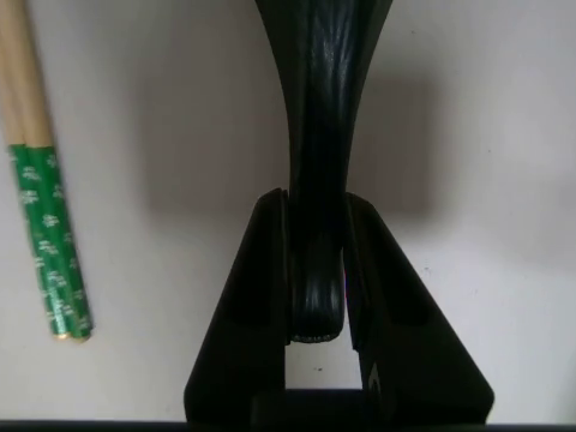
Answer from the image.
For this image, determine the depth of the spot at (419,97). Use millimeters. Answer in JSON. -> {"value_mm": 130}
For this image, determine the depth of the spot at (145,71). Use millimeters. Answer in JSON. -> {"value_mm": 127}
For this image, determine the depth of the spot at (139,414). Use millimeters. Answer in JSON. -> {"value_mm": 171}
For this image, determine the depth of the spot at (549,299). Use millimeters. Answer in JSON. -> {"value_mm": 159}
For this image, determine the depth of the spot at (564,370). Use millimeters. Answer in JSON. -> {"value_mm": 168}
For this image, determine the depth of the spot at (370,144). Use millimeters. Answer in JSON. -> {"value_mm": 134}
